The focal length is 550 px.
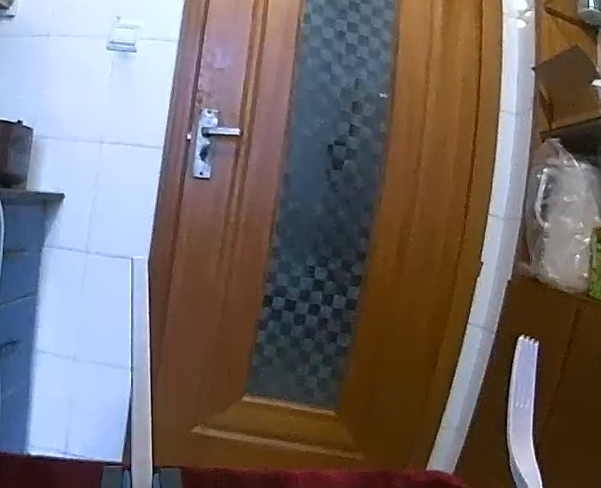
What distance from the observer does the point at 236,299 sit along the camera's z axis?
1.384 meters

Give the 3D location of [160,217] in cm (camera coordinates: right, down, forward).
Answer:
(-34.9, -7.0, 135.6)

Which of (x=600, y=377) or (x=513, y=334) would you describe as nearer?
(x=600, y=377)

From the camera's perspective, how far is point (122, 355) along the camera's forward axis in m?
1.386

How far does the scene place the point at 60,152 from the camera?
1.343 meters

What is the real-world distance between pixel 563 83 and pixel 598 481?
2.811 feet

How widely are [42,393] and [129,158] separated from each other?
0.706 metres

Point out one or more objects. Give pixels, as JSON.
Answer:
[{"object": "thin white utensil", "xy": [138, 391]}]

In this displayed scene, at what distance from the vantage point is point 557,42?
4.219ft

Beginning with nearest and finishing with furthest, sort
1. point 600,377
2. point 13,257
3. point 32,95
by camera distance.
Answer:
1. point 600,377
2. point 13,257
3. point 32,95

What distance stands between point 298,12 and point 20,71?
2.502ft

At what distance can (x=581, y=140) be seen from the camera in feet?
3.855

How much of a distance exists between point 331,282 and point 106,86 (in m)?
0.778

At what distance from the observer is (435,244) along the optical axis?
1434mm

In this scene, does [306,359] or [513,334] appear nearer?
[513,334]

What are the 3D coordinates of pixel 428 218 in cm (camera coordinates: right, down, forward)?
(34.2, -7.5, 143.0)

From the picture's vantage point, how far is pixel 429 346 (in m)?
1.444

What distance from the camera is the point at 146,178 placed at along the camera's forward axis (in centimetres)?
136.9
